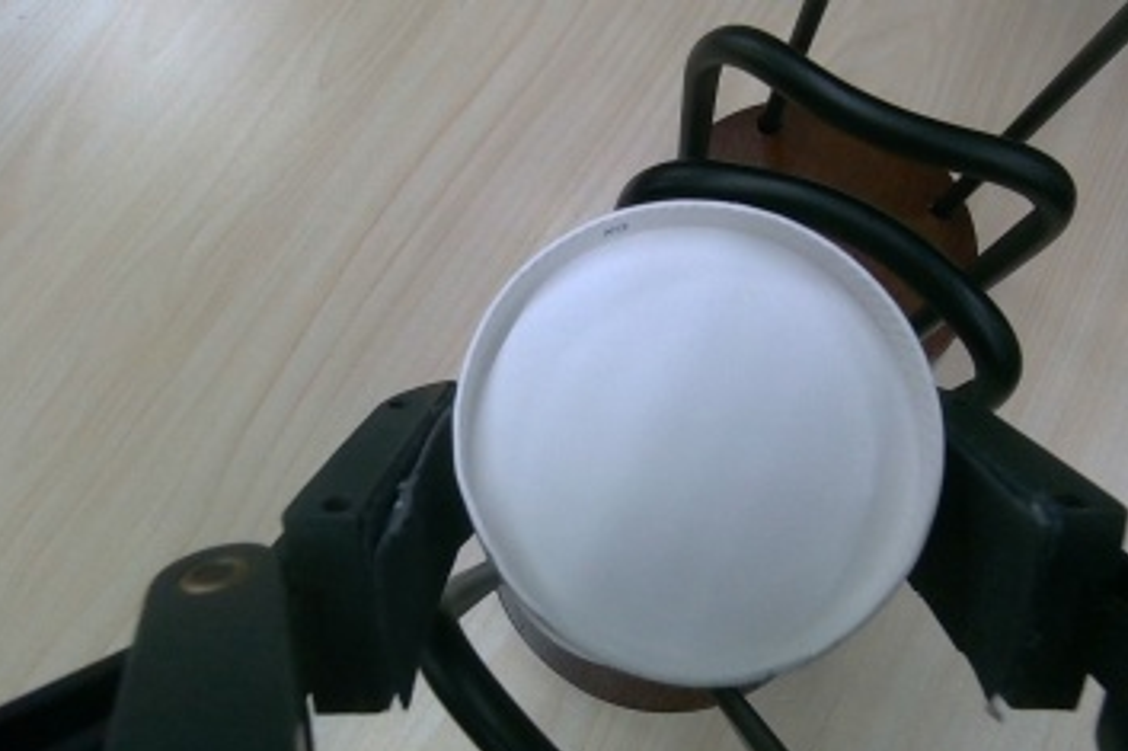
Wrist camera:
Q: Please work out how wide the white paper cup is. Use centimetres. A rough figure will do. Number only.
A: 5
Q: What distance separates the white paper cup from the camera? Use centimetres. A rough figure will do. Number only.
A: 8
